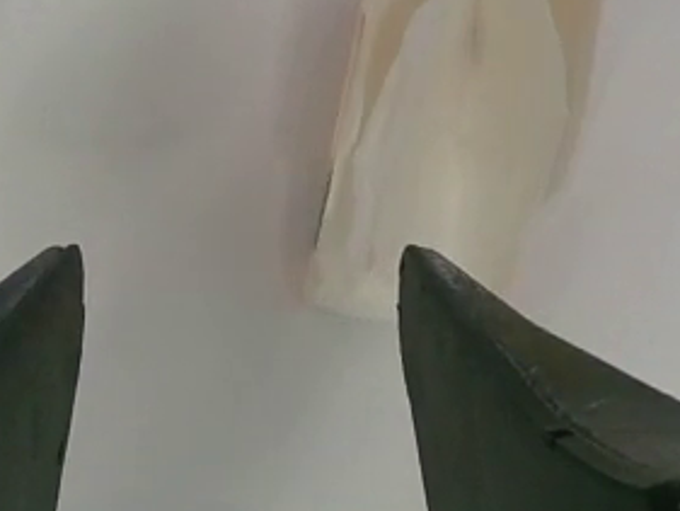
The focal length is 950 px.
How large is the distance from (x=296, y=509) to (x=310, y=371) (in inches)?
1.77

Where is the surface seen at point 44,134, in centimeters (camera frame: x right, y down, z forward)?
(-10.7, -4.4, 33.3)

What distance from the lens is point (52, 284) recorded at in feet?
0.404

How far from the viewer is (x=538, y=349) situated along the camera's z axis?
0.339ft

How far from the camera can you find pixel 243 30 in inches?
13.84

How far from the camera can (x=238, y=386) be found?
0.326 m

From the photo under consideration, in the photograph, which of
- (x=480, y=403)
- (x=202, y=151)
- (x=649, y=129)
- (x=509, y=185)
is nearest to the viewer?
(x=480, y=403)

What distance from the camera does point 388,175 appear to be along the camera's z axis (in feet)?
0.872

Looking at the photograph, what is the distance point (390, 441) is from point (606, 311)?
0.090 meters

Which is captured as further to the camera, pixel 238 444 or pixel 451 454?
pixel 238 444

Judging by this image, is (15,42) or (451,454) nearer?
(451,454)

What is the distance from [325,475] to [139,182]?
11.9 centimetres

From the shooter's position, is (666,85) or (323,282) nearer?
(323,282)

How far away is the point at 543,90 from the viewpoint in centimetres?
24.7

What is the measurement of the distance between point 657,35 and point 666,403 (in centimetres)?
31.2

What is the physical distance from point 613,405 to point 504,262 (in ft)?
0.689

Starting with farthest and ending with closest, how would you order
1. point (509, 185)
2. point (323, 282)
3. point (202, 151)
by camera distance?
point (202, 151) > point (323, 282) > point (509, 185)

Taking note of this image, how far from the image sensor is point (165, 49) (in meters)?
0.346

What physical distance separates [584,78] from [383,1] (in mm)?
55

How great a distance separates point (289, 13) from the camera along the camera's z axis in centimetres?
35.5

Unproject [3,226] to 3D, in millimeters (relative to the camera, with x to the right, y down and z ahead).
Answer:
(-119, -10, 325)

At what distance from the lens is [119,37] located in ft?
1.130

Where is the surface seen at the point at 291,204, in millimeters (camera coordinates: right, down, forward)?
(-18, -19, 341)
